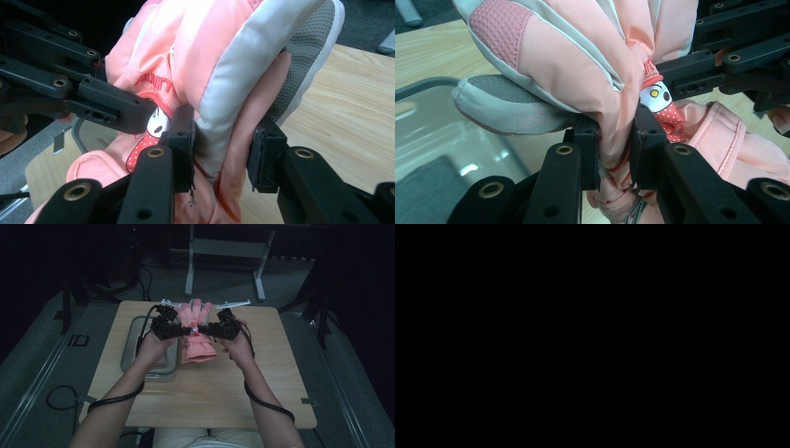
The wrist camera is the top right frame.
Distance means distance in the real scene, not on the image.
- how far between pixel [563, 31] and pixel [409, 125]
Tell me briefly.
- Just about 267 millimetres.
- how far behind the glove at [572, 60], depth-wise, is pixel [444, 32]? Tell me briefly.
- by 284 millimetres
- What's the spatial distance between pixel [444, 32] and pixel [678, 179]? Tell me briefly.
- Around 447 millimetres.
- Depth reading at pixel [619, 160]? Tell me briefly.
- About 93 millimetres from the camera.
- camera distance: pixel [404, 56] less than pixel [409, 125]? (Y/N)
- N
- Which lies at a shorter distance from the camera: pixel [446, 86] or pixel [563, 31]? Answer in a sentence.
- Pixel [563, 31] is closer.
